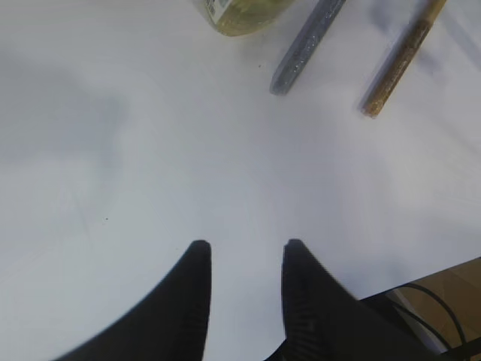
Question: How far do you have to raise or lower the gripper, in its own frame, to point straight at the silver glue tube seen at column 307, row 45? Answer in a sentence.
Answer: In the gripper's own frame, the vertical correction needed to align with the silver glue tube seen at column 307, row 45 is 0.057m up.

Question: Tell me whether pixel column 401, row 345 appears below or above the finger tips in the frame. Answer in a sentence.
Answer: In the frame, pixel column 401, row 345 is below the finger tips.

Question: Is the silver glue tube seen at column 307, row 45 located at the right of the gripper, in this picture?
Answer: yes

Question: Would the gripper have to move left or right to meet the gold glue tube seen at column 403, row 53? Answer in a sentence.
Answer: From the hand's current position, the gold glue tube seen at column 403, row 53 is to the right.

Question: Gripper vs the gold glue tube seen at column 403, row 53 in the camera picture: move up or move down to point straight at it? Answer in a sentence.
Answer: As shown by the wrist cam, the gripper reaches the gold glue tube seen at column 403, row 53 in aim by moving up.

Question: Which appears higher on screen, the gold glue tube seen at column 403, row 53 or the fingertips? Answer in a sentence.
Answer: In the image, the gold glue tube seen at column 403, row 53 appears higher than the fingertips.

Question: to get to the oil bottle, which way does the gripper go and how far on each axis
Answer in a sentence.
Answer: In gripper coordinates, the offset from the fingertips to the oil bottle is 0.003m to the left, 0.080m up and 0.177m forward.

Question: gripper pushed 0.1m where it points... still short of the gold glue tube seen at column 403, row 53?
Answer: yes

